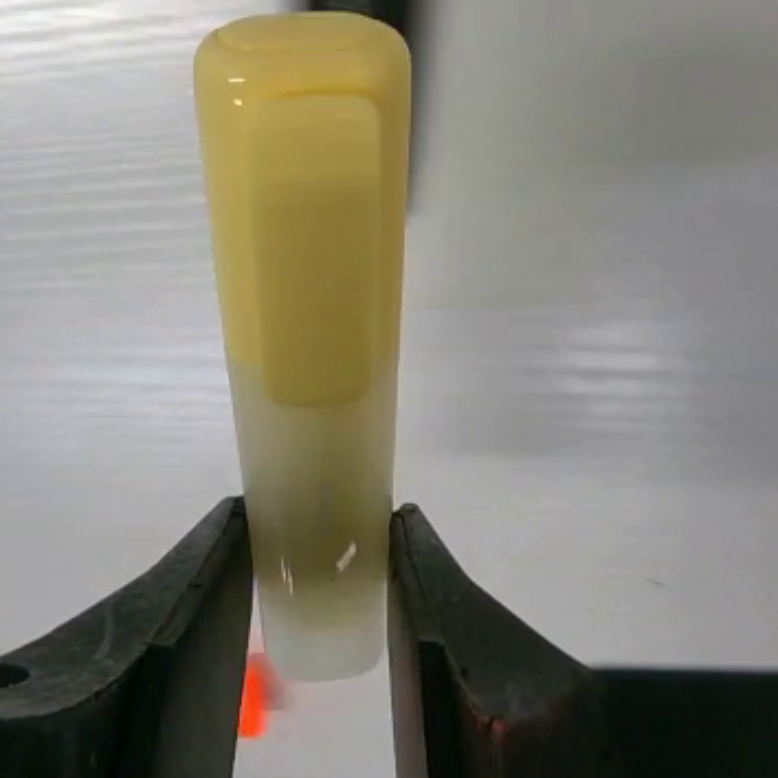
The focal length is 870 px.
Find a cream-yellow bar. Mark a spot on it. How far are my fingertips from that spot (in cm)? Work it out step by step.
Where the fingertips would meet: pixel (319, 519), depth ≈ 14.9 cm
Cream-yellow bar: pixel (302, 91), depth ≈ 9.0 cm
Forward = object depth - fingertip depth = 9.0 - 14.9 = -5.9 cm
Right of the fingertips ≈ 0.1 cm
Down from the fingertips ≈ -5.2 cm
Straight-line distance = √(forward² + right² + down²) = √((-5.9)² + 0.1² + (-5.2)²) = 7.9 cm
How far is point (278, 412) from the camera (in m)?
0.12
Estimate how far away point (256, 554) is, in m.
0.14
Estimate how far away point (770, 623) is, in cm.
24.7
